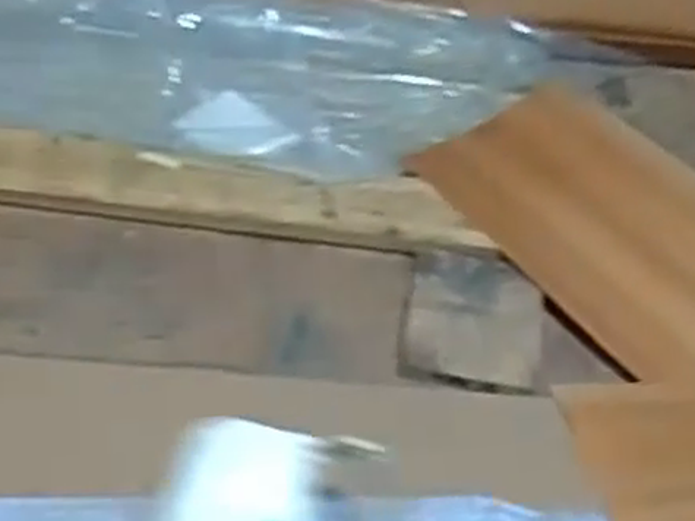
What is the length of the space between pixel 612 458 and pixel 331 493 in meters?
0.25

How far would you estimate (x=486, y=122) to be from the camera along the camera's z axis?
995 millimetres

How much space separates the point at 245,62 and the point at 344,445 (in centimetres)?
48.2

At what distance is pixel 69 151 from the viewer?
0.88m

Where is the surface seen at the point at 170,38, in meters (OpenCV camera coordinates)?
(-0.160, -0.200, 0.976)

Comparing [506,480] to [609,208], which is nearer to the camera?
[506,480]

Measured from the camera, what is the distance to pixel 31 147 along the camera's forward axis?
880 millimetres

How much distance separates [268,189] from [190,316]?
0.424 ft

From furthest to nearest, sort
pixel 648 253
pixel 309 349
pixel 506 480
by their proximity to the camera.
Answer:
1. pixel 648 253
2. pixel 309 349
3. pixel 506 480

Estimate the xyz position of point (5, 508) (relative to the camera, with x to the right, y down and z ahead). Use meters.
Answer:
(-0.201, 0.145, 0.636)

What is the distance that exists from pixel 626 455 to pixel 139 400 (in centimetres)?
35.0

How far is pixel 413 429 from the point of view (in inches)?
27.90

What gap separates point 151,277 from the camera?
82.7 centimetres

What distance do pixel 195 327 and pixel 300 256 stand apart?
104 mm

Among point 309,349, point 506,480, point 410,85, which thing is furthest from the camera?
point 410,85

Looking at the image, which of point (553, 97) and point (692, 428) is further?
point (553, 97)

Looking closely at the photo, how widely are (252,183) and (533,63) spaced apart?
0.34 m

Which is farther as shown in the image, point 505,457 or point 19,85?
point 19,85

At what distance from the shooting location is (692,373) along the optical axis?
0.84 m

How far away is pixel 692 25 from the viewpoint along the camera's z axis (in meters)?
1.58

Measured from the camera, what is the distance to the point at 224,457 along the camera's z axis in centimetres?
60.7

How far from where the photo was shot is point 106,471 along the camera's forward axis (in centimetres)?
70.3

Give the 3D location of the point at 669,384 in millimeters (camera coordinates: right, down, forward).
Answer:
(242, 93, 828)
